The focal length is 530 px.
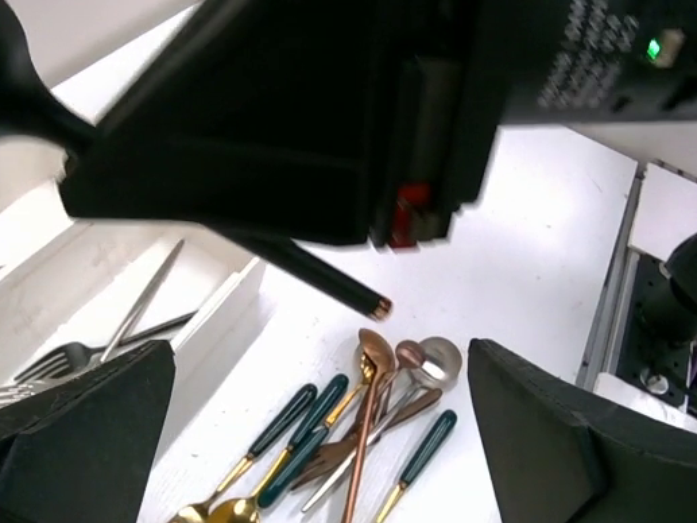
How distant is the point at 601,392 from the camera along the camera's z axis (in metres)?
0.520

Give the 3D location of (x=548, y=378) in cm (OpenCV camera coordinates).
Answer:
(4.1, 2.4, 10.8)

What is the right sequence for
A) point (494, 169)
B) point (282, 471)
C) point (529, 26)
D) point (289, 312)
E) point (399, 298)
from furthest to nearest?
point (494, 169)
point (399, 298)
point (289, 312)
point (282, 471)
point (529, 26)

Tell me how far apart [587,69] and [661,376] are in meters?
0.537

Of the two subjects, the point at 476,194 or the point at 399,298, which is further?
the point at 399,298

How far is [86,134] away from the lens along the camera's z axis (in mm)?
130

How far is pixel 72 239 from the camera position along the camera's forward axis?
1.400 ft

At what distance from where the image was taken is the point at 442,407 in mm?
490

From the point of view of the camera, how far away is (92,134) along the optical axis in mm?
132

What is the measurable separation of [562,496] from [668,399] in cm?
54.9

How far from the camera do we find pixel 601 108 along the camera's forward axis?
0.433 ft

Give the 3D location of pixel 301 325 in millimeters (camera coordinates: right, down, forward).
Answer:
(-46, 63, 514)

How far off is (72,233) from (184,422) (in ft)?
0.592

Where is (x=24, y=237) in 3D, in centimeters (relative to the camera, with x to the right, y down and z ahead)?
(-31.8, -2.3, 50.9)

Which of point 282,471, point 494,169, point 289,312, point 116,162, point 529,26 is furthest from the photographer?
point 494,169

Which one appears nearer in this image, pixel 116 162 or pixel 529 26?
pixel 529 26

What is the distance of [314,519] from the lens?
0.407 m

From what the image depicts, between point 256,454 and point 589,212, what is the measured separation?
52.6 cm

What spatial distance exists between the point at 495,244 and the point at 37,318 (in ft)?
1.587

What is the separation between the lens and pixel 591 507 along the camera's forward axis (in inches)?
2.96

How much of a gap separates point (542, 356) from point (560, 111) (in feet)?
1.514

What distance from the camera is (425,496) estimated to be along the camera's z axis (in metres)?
0.435

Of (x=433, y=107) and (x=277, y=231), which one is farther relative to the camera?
(x=277, y=231)
